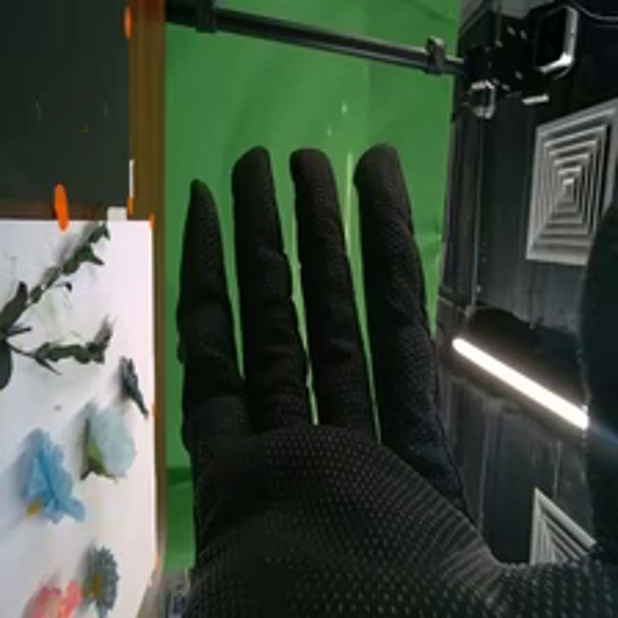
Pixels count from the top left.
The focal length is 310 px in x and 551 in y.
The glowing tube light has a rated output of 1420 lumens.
How far is the point at (67, 360) from me, looking through this camera? Report lengths in cm.
25.3 cm
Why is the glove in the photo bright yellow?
It isn't; the glove is black.
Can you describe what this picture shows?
A black-gloved hand is held out in front of a green backdrop, with artificial-looking flowers and leafy sprigs on a white surface to the left and a lit tube light to the right.
How far off is the blue flower at (51, 484) from whoever took this picture? Report lengths in cm.
23.6 cm
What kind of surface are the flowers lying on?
A flat white surface.
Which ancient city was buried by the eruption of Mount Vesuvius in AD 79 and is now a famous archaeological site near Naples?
The city was Pompeii.
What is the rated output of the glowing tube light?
The tube light is rated at 1420 lumens.
